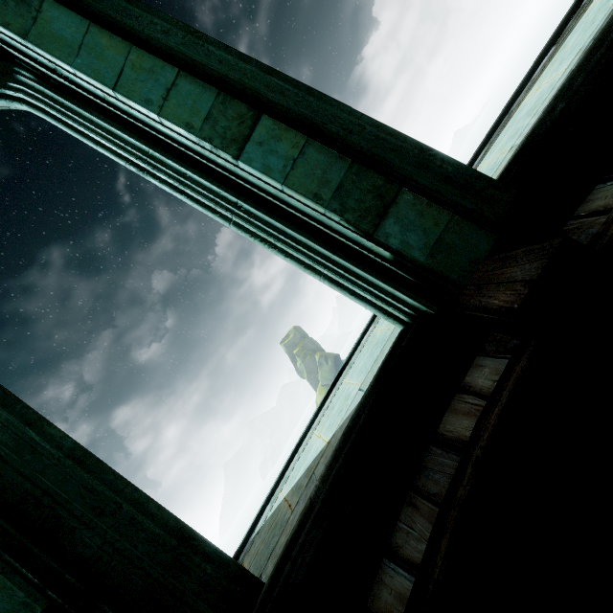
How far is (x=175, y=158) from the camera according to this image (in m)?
2.80

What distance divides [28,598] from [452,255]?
313cm

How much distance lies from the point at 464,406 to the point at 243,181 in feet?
8.04

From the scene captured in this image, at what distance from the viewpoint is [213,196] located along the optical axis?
9.29 ft

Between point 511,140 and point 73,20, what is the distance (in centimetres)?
425

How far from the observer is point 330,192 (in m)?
2.26

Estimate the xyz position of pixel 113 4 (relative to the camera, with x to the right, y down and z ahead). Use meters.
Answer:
(-1.71, -2.67, 2.71)

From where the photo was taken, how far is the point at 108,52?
2.50 meters

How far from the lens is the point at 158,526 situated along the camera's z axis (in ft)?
6.96

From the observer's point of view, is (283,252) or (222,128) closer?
(222,128)

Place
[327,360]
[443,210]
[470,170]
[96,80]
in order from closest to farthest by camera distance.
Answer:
[443,210]
[470,170]
[96,80]
[327,360]

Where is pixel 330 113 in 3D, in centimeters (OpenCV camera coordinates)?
(20, -155, 246)

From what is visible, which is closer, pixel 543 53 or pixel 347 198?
pixel 347 198

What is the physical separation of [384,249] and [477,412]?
129 centimetres

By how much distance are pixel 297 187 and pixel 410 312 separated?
1371 millimetres

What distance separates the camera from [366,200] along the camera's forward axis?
2.22 m

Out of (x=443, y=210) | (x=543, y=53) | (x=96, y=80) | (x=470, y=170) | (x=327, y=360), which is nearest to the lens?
(x=443, y=210)

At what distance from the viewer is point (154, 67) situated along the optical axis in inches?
96.3

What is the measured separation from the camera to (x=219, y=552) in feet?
7.06

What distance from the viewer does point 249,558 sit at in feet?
12.6

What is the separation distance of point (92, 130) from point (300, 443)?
5.46 meters

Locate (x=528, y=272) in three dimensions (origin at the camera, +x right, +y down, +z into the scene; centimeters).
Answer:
(122, -19, 168)

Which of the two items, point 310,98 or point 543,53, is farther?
point 543,53
